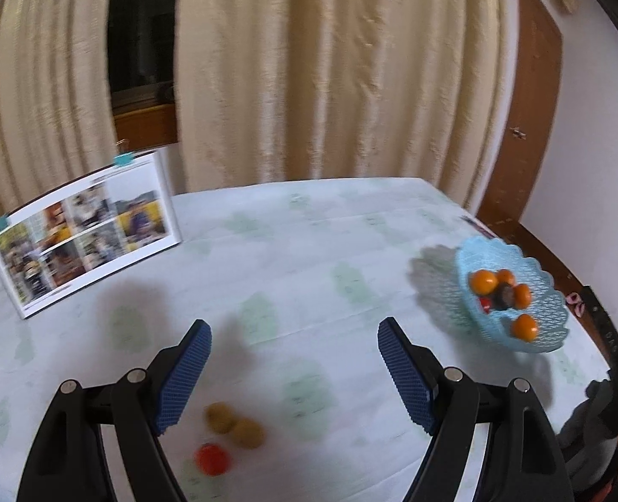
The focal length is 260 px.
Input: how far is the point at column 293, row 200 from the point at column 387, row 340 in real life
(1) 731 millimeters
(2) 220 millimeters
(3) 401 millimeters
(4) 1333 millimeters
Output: (3)
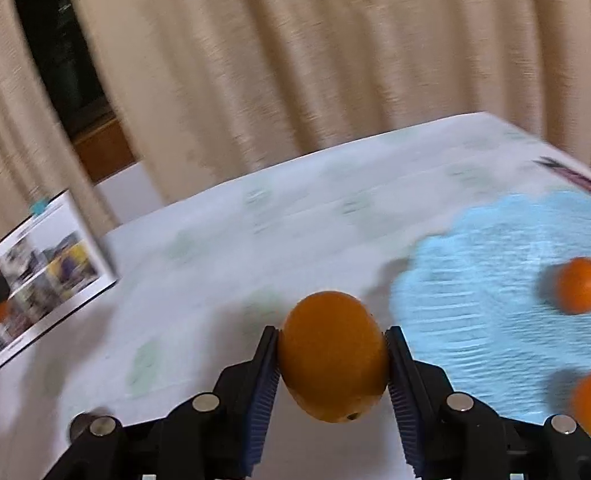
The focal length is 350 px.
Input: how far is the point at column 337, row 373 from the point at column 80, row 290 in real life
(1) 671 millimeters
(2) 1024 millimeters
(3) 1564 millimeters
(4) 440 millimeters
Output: (4)
